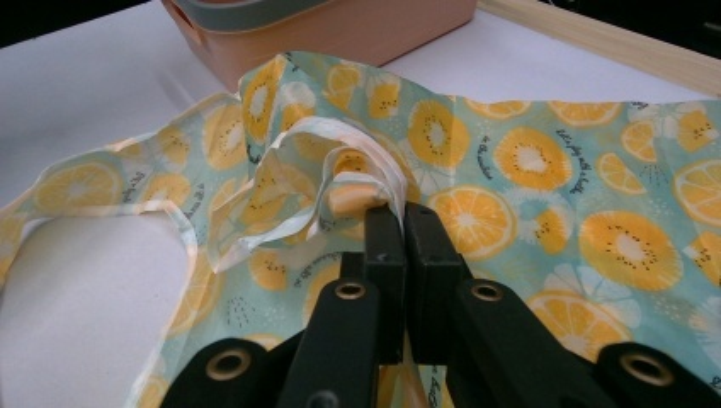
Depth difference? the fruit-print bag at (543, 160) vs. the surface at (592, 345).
67 mm

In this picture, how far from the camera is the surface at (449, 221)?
212 mm

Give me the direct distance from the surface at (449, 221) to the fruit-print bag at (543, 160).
76 mm

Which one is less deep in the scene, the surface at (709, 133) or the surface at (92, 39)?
the surface at (709, 133)

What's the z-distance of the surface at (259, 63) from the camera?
253 mm

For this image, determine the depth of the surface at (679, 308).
171 mm

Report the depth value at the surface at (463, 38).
341 mm

